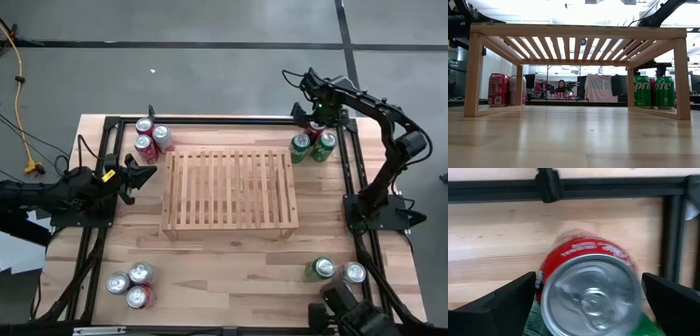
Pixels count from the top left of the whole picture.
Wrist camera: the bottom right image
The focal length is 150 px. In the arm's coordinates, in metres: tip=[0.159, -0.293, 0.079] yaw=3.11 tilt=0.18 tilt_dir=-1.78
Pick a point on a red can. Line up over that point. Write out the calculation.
Red can: at (587, 286)
Where the gripper would land: (593, 277)
Error right in the image ≈ -0.006 m
Error up in the image ≈ 0.002 m
Image right, in the arm's axes = (cos(yaw), sin(yaw)) = (cos(3.11), sin(3.11)) = (-1.000, 0.032)
Image up, in the arm's axes = (-sin(yaw), cos(yaw)) = (-0.032, -1.000)
Move = error right × image right + error up × image up = -0.006 × (-1.000, 0.032) + 0.002 × (-0.032, -1.000) = (0.006, -0.002) m
Goal = tip + move = (0.159, -0.293) + (0.006, -0.002) = (0.165, -0.295) m
Length of the move = √(0.006² + (-0.002)²) = 0.006 m
Lined up before the move (within 0.02 m)? 0.006 < 0.02, so yes
